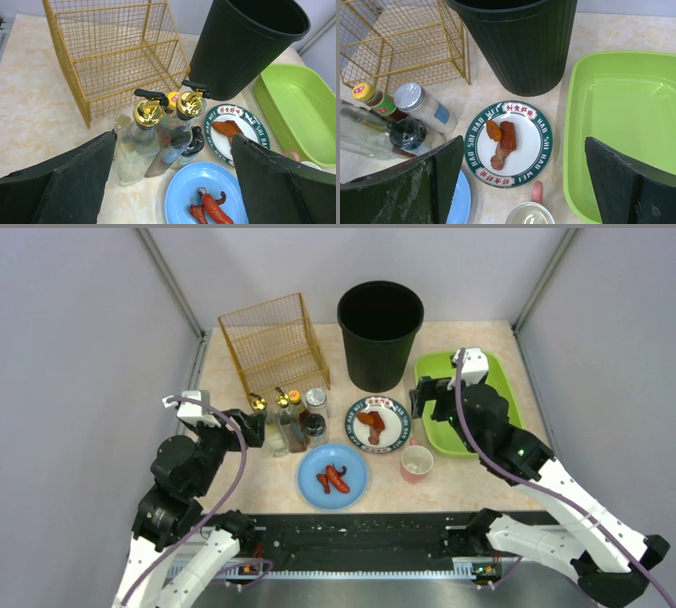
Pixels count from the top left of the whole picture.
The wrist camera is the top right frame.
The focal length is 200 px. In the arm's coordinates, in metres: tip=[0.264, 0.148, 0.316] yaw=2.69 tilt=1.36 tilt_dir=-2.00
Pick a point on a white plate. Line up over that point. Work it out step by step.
White plate: pixel (518, 108)
Where the gripper would land: (543, 186)
Gap right in the image: about -0.056 m
Gap up in the image: about 0.187 m
Image right, in the arm's axes = (cos(yaw), sin(yaw)) = (cos(2.69), sin(2.69)) = (-0.900, 0.436)
Image up, in the arm's axes = (-sin(yaw), cos(yaw)) = (-0.436, -0.900)
Move = gap right * image right + gap up * image up = -0.056 * (-0.900, 0.436) + 0.187 * (-0.436, -0.900) = (-0.031, -0.193) m
Goal = tip + move = (0.264, 0.148) + (-0.031, -0.193) = (0.233, -0.045) m
Distance to move = sqrt((-0.031)^2 + (-0.193)^2) = 0.195 m
Lined up before moving (within 0.02 m)? 0.195 >= 0.02, so no
